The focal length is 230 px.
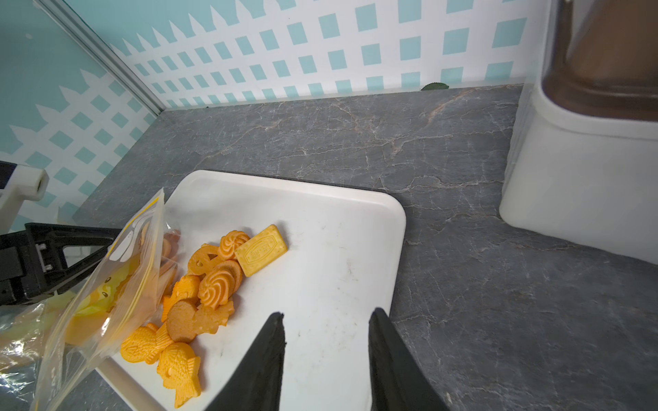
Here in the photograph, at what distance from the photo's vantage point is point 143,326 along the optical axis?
0.27 m

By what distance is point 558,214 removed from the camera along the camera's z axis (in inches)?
7.16

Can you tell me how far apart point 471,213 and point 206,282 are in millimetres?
293

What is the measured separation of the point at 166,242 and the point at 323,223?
0.807ft

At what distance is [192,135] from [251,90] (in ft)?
0.54

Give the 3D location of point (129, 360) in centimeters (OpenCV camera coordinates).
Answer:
(-21.3, 16.6, 25.3)

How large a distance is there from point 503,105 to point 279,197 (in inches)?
12.40

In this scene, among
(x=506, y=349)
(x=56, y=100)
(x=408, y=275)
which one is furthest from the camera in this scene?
(x=56, y=100)

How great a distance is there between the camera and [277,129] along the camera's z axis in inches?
16.66

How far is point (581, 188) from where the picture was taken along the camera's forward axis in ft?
0.51

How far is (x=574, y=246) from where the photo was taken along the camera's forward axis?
0.640 feet

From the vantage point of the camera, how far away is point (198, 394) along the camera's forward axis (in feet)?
0.73

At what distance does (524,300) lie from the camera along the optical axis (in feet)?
0.61

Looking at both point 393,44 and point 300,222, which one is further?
point 393,44

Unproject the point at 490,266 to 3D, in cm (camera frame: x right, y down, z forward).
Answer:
(15.0, 5.7, 20.7)

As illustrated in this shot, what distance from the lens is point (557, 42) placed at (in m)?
0.12

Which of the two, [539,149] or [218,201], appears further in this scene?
[218,201]
